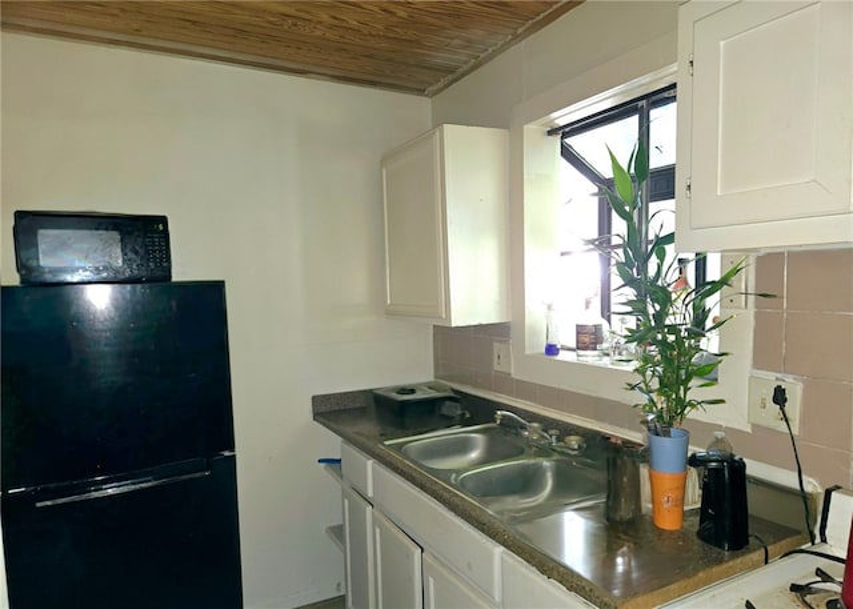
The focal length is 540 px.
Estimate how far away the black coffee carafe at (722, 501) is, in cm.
118.4
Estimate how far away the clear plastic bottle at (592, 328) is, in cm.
197.6
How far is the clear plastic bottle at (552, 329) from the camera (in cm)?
213.7
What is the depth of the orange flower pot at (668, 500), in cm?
126.1
